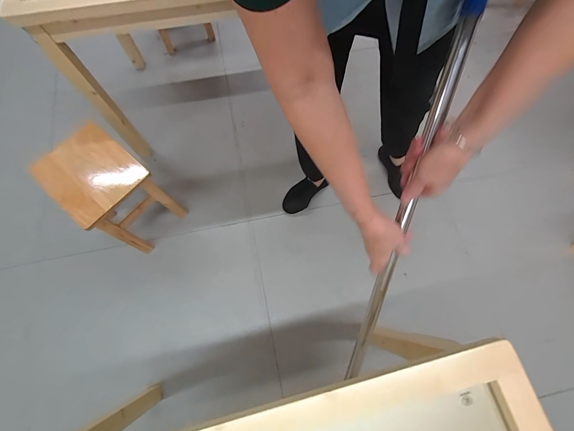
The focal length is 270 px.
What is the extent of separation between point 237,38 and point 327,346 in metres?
1.433

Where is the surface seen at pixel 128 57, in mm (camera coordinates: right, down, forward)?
(-696, -692, 1177)

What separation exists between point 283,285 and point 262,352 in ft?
0.783

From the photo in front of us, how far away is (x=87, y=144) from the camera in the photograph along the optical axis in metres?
0.765

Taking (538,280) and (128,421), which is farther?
(538,280)

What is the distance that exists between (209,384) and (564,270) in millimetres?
1456

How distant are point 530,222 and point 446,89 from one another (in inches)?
48.90

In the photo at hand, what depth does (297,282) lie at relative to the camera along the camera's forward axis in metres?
1.020

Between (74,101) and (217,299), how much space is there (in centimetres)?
112.6

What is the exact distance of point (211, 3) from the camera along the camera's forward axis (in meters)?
0.652

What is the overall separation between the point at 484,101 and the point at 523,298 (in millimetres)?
1155

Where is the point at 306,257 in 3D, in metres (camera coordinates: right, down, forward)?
(0.074, 0.165, 1.046)

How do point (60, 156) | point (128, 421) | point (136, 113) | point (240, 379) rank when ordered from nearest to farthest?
point (128, 421), point (60, 156), point (240, 379), point (136, 113)

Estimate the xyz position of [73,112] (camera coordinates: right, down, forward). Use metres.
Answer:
(-0.987, -0.473, 1.235)

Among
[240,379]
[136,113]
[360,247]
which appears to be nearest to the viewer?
[240,379]

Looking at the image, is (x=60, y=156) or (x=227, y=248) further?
(x=227, y=248)

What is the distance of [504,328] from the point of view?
3.519ft

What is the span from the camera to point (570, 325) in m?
1.002

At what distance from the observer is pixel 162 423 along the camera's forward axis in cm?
82.2

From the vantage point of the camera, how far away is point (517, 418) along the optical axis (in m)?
0.357

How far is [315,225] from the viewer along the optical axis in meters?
1.065

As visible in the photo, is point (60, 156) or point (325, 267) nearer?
point (60, 156)

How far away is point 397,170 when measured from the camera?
1058 millimetres
